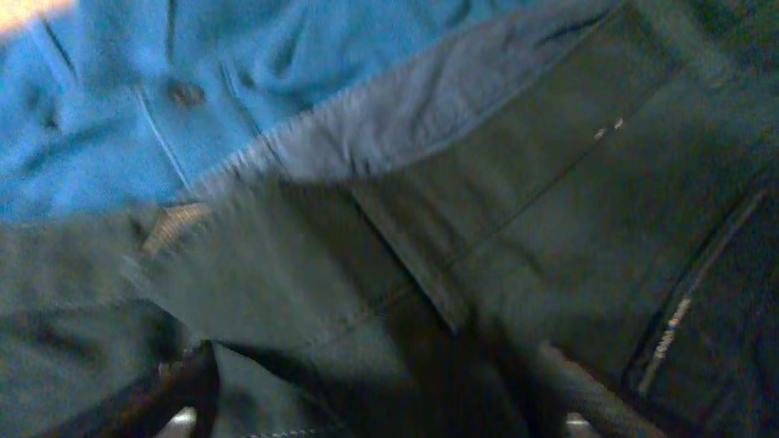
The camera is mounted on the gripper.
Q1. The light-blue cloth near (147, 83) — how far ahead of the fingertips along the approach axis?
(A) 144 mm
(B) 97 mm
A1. (B) 97 mm

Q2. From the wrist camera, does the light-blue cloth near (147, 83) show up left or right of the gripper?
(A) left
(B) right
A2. (A) left

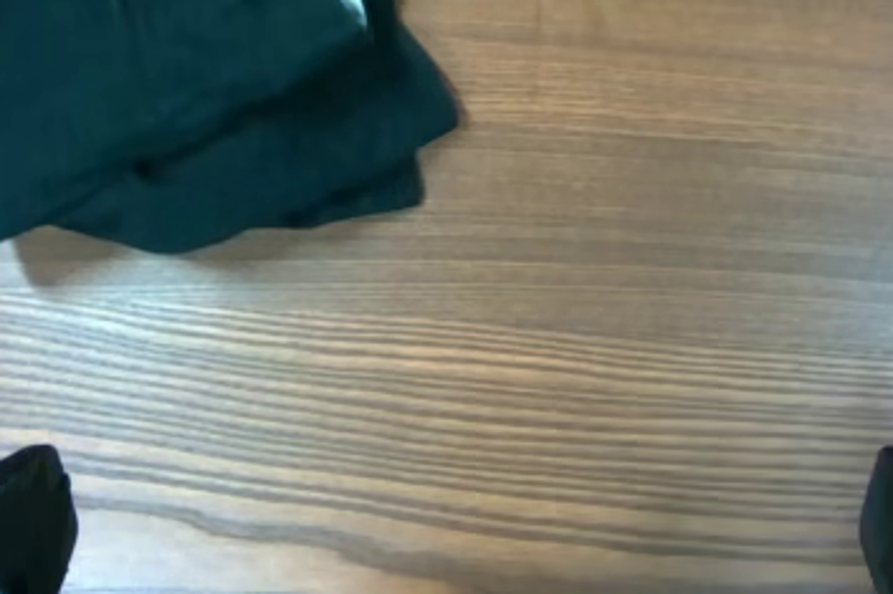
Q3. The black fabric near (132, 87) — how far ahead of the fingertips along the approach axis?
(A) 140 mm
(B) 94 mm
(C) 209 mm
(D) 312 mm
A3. (D) 312 mm

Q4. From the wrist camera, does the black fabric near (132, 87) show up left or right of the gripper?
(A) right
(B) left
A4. (B) left

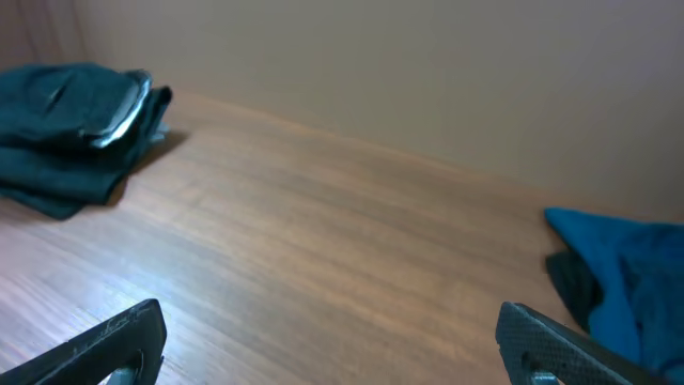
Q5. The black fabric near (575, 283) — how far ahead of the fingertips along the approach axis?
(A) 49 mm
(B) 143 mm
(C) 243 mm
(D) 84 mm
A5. (C) 243 mm

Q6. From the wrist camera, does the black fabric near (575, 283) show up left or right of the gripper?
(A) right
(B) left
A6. (A) right

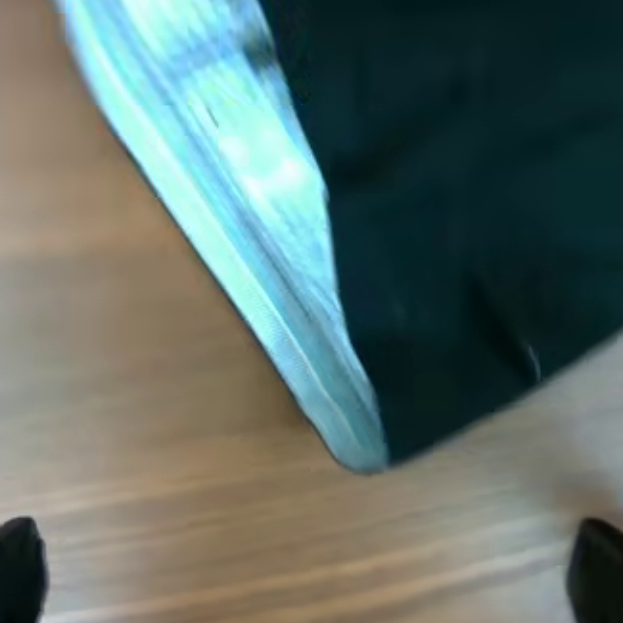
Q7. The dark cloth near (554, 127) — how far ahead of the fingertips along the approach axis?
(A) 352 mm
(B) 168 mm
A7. (A) 352 mm

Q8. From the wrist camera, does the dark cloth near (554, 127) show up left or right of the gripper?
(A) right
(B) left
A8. (A) right

